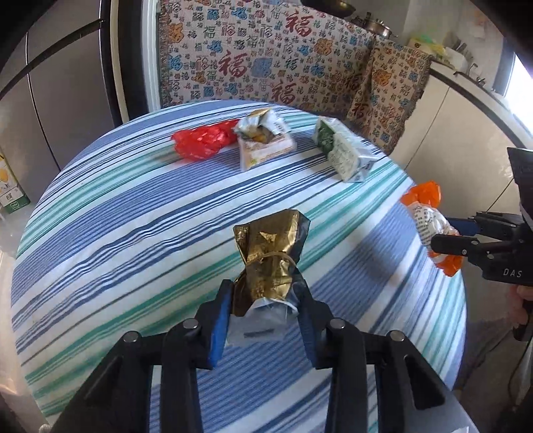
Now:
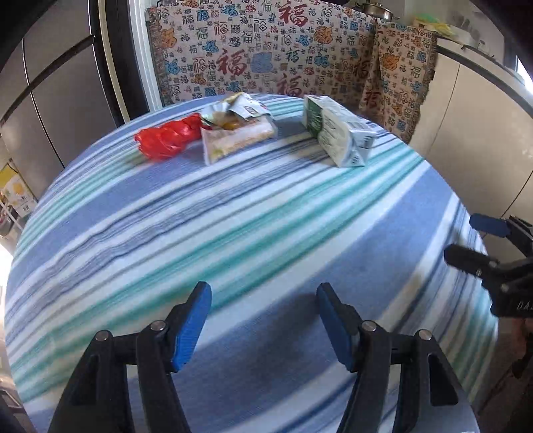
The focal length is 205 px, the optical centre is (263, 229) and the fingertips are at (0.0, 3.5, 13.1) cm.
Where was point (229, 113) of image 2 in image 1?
[259, 127]
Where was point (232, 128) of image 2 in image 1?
[261, 140]
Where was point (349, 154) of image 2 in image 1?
[355, 173]
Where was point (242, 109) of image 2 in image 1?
[272, 125]
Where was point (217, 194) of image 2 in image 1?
[257, 198]
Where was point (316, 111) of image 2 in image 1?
[329, 133]
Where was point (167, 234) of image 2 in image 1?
[222, 230]
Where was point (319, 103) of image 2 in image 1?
[331, 126]
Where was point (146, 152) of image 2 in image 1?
[182, 152]
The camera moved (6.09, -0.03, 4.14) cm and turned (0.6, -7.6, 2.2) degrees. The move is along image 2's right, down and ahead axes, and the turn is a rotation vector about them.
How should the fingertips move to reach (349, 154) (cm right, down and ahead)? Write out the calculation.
Match in image 1: (355, 173)
Lens distortion: large, but it mostly cancels out here
With the camera's turn undone = (355, 173) rotated by (-0.6, 7.6, -2.2) degrees = (387, 167)
Parallax in x = 387 − 349 = 38 px
Pixels from centre = 387 − 263 = 124 px
Depth = (focal length × move right − pixels from centre × move ahead) ÷ parallax = (205 × 6.09 − 124 × 4.14) ÷ 38 = (1248.45 − 513.36) ÷ 38 = 735.09 ÷ 38 = 19.3 cm
Right of the camera ≈ 9.2 cm
Down from the camera ≈ -8.0 cm
From the fingertips = (right, down, depth) − fingertips = (9.2, -8.0, 19.3) − (0.0, 3.5, 13.1) = (9.2, -11.5, 6.2) cm
Between the fingers? no
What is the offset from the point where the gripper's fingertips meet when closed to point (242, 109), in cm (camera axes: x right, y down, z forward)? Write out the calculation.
Match in image 1: (272, 125)
Lens distortion: too large to triangulate
Depth by eye ≈ 19.6 cm
Right of the camera ≈ -2.4 cm
Down from the camera ≈ -13.2 cm
From the fingertips = (right, down, depth) − fingertips = (-2.4, -13.2, 19.6) − (0.0, 3.5, 13.1) = (-2.4, -16.7, 6.5) cm
Between the fingers? no
